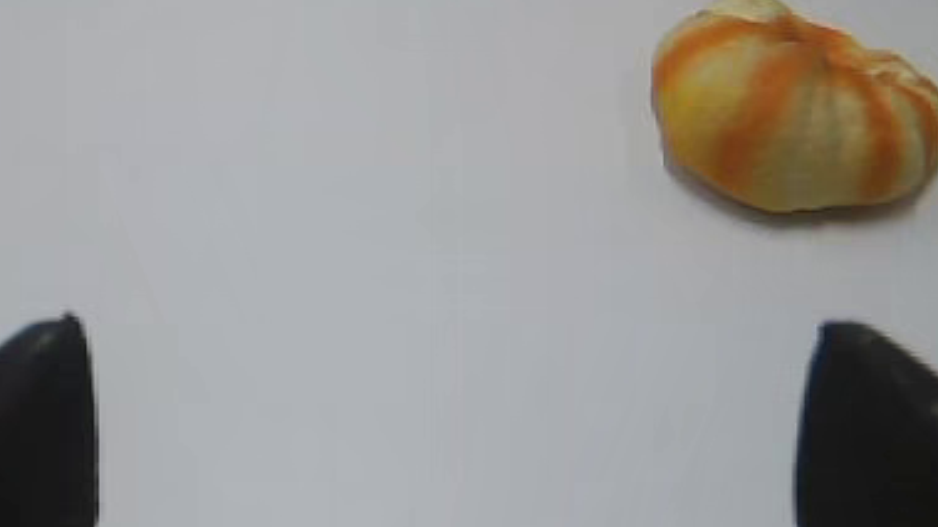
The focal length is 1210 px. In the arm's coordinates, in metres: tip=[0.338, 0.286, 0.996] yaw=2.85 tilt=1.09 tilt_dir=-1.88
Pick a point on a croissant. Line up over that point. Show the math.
Croissant: at (798, 102)
Going straight down, the gripper lands: below the picture
Offset right in the picture ≈ 0.127 m
Offset up in the picture ≈ 0.208 m
Picture right, in the arm's axes = (cos(yaw), sin(yaw)) = (cos(2.85), sin(2.85)) = (-0.958, 0.287)
Picture up, in the arm's axes = (-sin(yaw), cos(yaw)) = (-0.287, -0.958)
Move = offset right × picture right + offset up × picture up = 0.127 × (-0.958, 0.287) + 0.208 × (-0.287, -0.958) = (-0.181, -0.163) m
Goal = tip + move = (0.338, 0.286) + (-0.181, -0.163) = (0.157, 0.123) m
Distance to move = √((-0.181)² + (-0.163)²) = 0.244 m
Lined up to begin with (within 0.02 m)? 0.244 ≥ 0.02, so no
